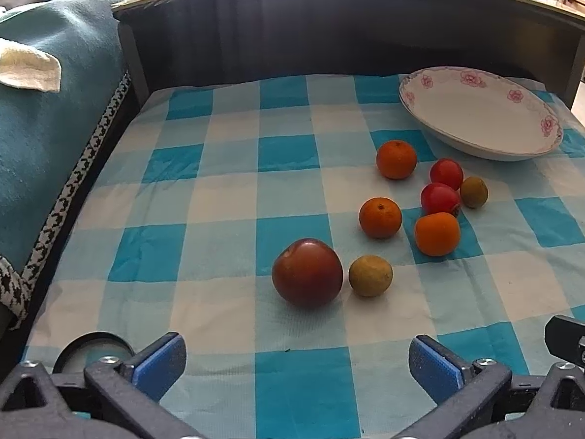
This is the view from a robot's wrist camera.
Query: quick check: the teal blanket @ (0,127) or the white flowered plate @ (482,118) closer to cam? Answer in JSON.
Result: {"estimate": "teal blanket"}
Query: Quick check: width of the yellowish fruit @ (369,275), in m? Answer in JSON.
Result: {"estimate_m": 0.028}
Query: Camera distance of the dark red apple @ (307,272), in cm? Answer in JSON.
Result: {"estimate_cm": 20.8}
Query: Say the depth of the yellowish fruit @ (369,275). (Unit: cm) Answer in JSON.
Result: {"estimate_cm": 22.1}
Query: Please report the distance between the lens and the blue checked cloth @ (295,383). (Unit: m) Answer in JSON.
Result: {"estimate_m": 0.197}
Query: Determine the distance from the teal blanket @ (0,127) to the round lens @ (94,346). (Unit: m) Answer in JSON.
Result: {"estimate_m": 0.179}
